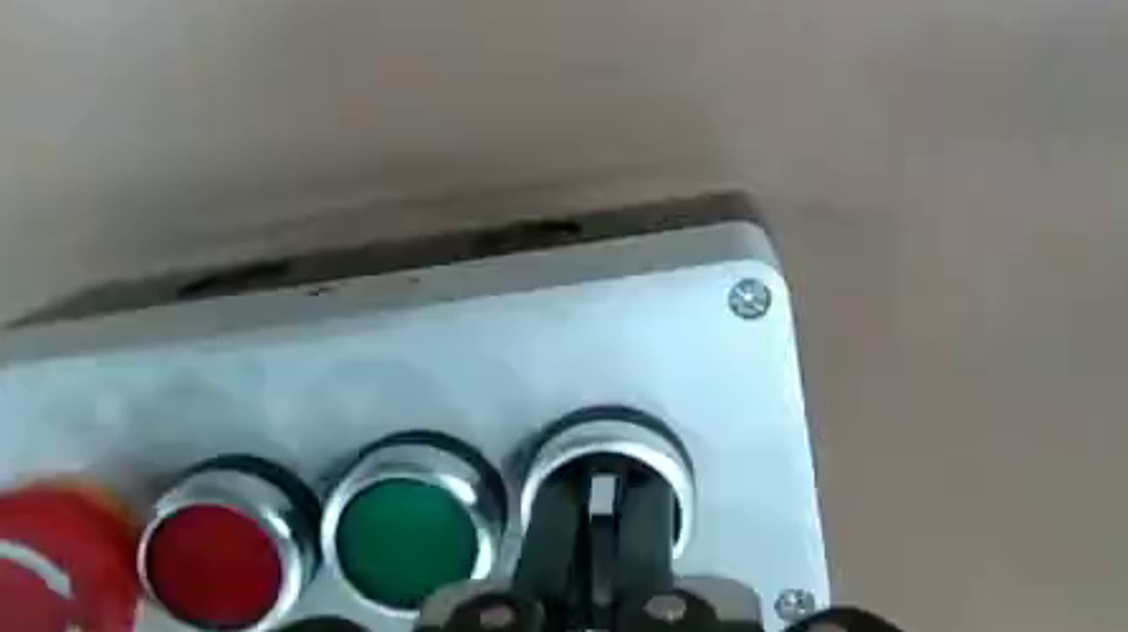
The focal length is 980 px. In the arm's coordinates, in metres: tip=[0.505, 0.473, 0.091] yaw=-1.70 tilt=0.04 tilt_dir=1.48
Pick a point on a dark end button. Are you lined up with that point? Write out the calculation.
Dark end button: pixel (605, 486)
Going straight down, the gripper lands at: (642, 372)
Error right in the picture ≈ -0.001 m
Error up in the picture ≈ 0.007 m, after correcting for the viewing angle (in raw pixels, the point is below the landing spot)
Picture right, in the arm's axes = (cos(yaw), sin(yaw)) = (cos(-1.70), sin(-1.70)) = (-0.129, -0.992)
Picture up, in the arm's axes = (-sin(yaw), cos(yaw)) = (0.992, -0.129)
Move = error right × picture right + error up × picture up = -0.001 × (-0.129, -0.992) + 0.007 × (0.992, -0.129) = (0.007, 0.000) m
New position = tip + move = (0.505, 0.473) + (0.007, 0.000) = (0.512, 0.473) m
Length of the move = √(0.007² + 0.000²) = 0.007 m
Lined up (within 0.02 m)? 0.007 < 0.02, so yes
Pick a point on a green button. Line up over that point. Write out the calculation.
Green button: pixel (413, 529)
Going straight down, the gripper lands at: (642, 372)
Error right in the picture ≈ -0.030 m
Error up in the picture ≈ 0.000 m
Picture right, in the arm's axes = (cos(yaw), sin(yaw)) = (cos(-1.70), sin(-1.70)) = (-0.129, -0.992)
Picture up, in the arm's axes = (-sin(yaw), cos(yaw)) = (0.992, -0.129)
Move = error right × picture right + error up × picture up = -0.030 × (-0.129, -0.992) + 0.000 × (0.992, -0.129) = (0.004, 0.030) m
New position = tip + move = (0.505, 0.473) + (0.004, 0.030) = (0.509, 0.503) m
Length of the move = √(0.004² + 0.030²) = 0.030 m
Lined up before moving (within 0.02 m)? 0.030 ≥ 0.02, so no
